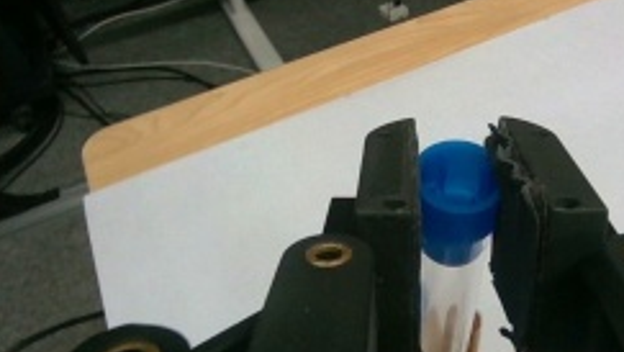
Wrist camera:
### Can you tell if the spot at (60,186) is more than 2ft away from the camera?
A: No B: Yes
B: Yes

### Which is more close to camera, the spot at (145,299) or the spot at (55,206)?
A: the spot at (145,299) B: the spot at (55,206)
A: the spot at (145,299)

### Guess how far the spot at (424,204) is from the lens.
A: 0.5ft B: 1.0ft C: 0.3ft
C: 0.3ft

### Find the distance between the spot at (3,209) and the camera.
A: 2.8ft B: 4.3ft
B: 4.3ft

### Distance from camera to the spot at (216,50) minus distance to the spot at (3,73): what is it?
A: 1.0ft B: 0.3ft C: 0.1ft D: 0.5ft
A: 1.0ft

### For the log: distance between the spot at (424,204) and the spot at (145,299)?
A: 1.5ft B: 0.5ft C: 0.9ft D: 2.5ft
C: 0.9ft

